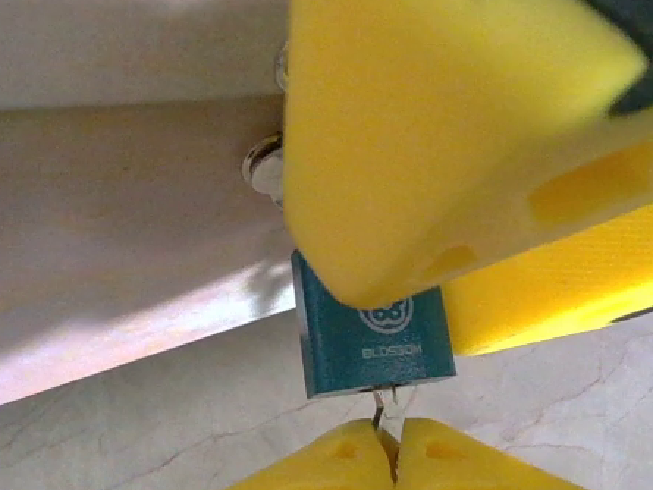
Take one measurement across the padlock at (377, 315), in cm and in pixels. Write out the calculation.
True span ≈ 2.2 cm
Endpoints: (301, 325), (445, 308)
Span in the image = √((445 - 301)² + (325 - 308)²) = 145 px
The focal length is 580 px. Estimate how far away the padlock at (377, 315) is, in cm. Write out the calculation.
Depth = focal length × true span / span in the image = 580 × 2.2 / 145 = 8.8 cm
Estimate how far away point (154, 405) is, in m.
0.142
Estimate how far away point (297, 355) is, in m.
0.166
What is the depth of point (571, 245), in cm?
9.5
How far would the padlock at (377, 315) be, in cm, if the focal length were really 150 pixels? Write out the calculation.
Depth = focal length × true span / span in the image = 150 × 2.2 / 145 = 2.3 cm
